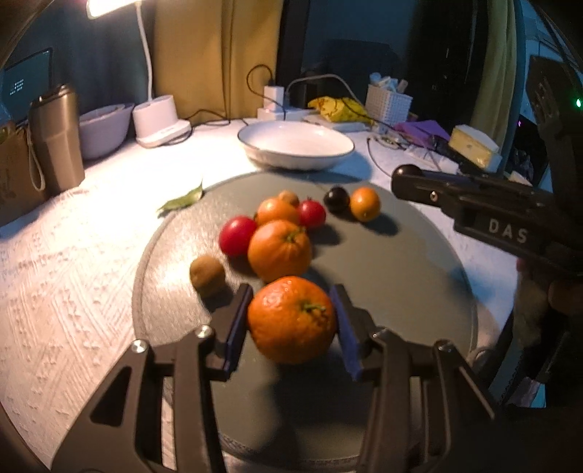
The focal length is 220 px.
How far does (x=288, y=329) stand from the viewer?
0.09m

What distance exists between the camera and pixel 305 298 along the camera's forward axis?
9.7 centimetres

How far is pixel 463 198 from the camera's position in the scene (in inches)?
3.18

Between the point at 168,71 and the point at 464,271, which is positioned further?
the point at 168,71

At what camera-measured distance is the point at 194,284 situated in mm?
135

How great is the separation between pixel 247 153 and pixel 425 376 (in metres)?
0.29

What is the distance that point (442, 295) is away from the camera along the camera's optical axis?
163 millimetres

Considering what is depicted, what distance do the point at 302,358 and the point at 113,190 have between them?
0.965 feet

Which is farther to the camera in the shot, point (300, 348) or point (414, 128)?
point (414, 128)

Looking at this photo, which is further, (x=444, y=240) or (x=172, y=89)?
(x=172, y=89)

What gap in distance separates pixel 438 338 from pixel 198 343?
6.63 inches

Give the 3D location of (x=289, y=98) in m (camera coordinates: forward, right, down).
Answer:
(0.475, -0.002, -0.336)

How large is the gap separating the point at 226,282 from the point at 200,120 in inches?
17.10

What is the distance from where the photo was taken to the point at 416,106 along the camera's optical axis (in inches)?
33.98

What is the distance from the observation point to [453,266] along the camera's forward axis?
0.19m

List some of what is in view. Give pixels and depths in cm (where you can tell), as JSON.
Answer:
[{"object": "green leaf", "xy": [182, 202], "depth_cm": 21.4}, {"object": "tabletop", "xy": [73, 254]}, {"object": "white bowl", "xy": [328, 155]}, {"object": "small orange fruit", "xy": [365, 203], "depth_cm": 20.5}, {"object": "brown kiwi", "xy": [206, 276], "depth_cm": 13.6}, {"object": "mandarin", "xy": [291, 320], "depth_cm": 8.9}]

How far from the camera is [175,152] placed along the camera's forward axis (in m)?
0.31

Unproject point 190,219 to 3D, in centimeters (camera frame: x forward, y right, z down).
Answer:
(19.9, -9.5, -1.5)
